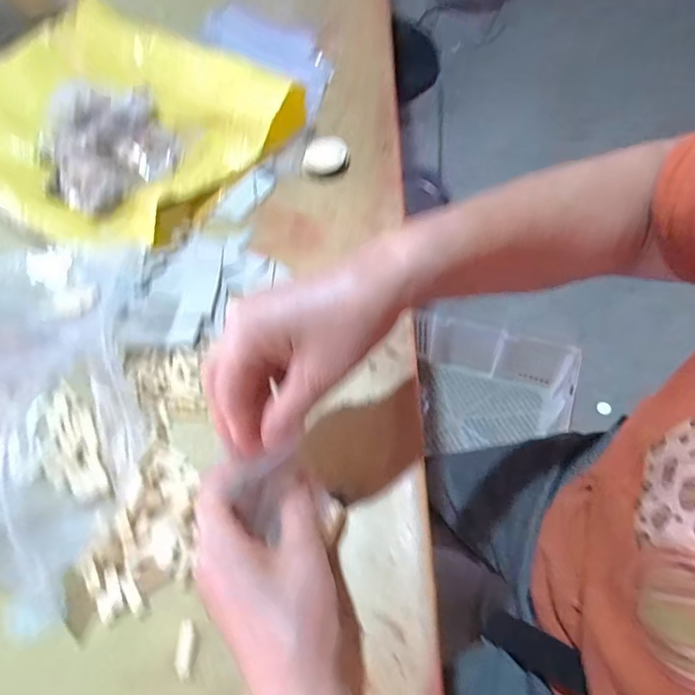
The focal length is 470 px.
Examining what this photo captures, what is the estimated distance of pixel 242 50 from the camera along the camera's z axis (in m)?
0.670

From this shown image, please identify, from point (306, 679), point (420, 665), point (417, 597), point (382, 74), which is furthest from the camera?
point (382, 74)

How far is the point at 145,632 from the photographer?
11.65 inches

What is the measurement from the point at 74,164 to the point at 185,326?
223 mm

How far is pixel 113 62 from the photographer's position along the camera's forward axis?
0.604 m

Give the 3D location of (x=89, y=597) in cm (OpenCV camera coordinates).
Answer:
(-17.1, 17.0, 30.9)

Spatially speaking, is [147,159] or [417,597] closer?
[417,597]

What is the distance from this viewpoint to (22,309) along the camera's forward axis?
16.70 inches

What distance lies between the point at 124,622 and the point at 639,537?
1.131 feet

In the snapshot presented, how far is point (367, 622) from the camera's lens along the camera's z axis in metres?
0.274

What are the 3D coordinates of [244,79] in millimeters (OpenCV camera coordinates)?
(-101, -271, 554)

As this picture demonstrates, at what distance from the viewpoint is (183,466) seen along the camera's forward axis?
0.354 metres

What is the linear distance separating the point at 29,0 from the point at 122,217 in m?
0.355

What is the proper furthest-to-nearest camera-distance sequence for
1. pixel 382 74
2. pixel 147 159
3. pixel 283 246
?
pixel 382 74
pixel 147 159
pixel 283 246

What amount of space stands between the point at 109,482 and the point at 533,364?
1012mm

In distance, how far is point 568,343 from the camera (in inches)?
43.01

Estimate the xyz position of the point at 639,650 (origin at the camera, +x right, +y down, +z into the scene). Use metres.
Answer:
(0.176, 0.183, 0.238)

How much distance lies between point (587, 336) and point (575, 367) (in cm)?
14.7

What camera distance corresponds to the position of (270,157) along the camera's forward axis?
0.540 m

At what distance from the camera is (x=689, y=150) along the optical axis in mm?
293

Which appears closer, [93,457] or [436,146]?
[93,457]

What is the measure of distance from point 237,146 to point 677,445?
0.494m

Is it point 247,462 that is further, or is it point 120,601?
point 120,601
